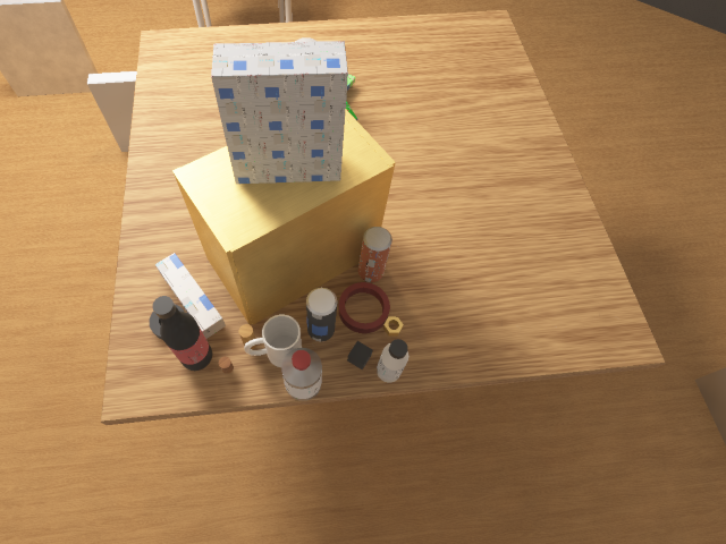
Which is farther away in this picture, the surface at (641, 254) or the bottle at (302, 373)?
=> The surface at (641, 254)
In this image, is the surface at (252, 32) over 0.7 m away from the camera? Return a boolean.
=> True
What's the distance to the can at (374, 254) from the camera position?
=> 0.900 m
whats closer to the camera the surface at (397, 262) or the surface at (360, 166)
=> The surface at (360, 166)
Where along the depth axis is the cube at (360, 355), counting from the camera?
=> 0.894 m
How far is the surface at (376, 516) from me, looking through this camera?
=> 1.504 m
